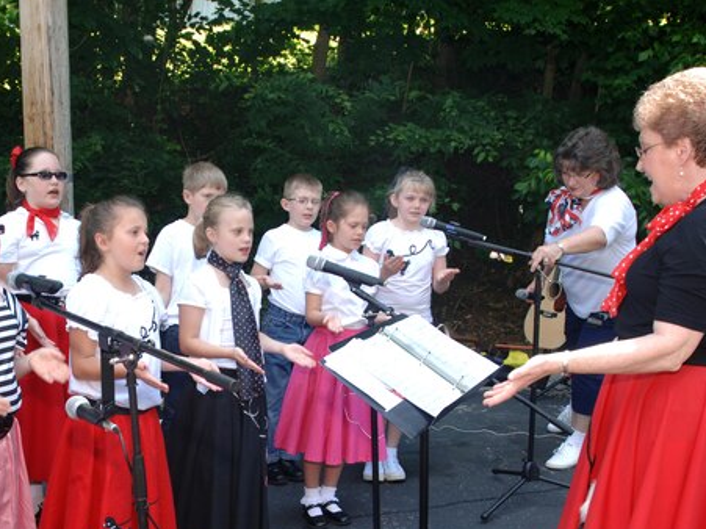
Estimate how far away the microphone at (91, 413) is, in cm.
258.2
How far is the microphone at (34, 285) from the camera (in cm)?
265.8
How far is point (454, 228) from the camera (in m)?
4.590
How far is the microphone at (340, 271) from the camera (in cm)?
359.6
